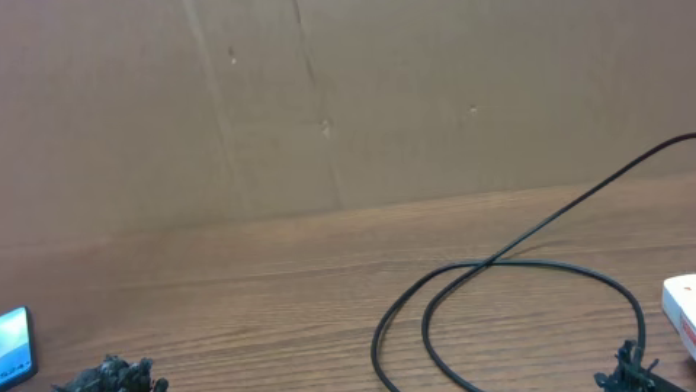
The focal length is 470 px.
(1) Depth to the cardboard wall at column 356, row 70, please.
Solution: 0.594 metres
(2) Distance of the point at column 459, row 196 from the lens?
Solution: 0.620 metres
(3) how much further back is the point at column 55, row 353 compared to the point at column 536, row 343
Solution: 0.137 metres
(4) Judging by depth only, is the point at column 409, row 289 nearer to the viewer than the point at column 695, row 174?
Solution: yes
